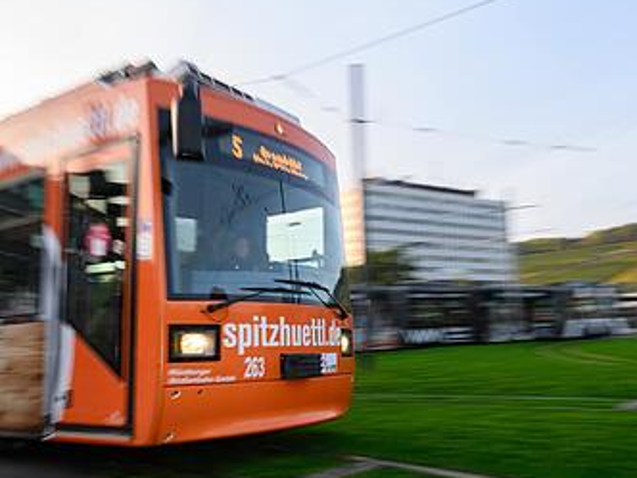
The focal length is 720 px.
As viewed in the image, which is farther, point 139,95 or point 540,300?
point 540,300

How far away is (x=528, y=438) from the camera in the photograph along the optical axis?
23.1 ft

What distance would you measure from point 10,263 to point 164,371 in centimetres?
219

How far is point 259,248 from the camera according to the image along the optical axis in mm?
6355

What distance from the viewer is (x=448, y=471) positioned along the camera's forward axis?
576cm

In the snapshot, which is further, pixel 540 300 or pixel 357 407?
pixel 540 300

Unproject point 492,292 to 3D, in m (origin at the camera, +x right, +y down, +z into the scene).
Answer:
(7.97, 2.47, 32.43)

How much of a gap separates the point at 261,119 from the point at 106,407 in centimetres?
290

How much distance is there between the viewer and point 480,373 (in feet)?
52.9

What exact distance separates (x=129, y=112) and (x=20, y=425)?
9.20 feet

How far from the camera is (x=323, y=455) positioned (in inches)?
265

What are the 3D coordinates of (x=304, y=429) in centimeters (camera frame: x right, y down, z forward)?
(-16, 232, 872)

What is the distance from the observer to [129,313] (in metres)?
5.63

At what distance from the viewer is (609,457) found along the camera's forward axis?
588 cm

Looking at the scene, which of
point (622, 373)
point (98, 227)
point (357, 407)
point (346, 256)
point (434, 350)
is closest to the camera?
point (98, 227)

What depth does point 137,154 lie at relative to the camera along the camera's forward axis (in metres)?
5.87

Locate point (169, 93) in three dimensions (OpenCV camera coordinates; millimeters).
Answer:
(-1201, -1184, 6049)

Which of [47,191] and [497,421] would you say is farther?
[497,421]

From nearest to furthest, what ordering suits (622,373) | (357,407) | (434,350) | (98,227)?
(98,227) → (357,407) → (622,373) → (434,350)

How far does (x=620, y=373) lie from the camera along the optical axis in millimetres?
13951

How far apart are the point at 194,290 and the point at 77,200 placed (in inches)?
53.0

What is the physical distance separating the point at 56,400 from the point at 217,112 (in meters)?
2.76

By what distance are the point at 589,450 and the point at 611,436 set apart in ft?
2.52
